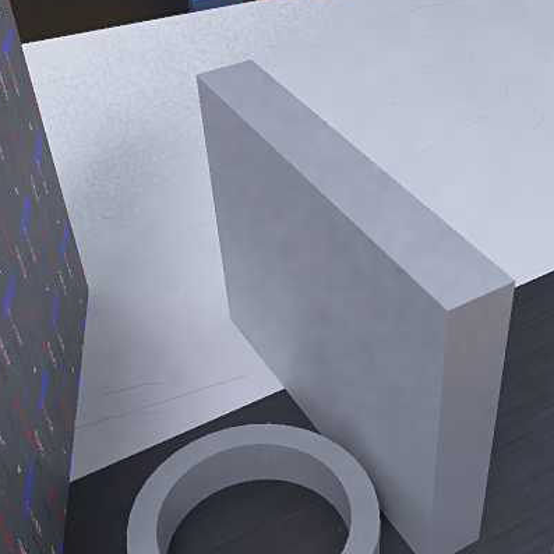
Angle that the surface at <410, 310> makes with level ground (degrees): 90 deg
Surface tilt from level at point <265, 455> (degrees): 90 deg
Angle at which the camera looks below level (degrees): 39 deg
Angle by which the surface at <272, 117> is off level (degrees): 0 deg
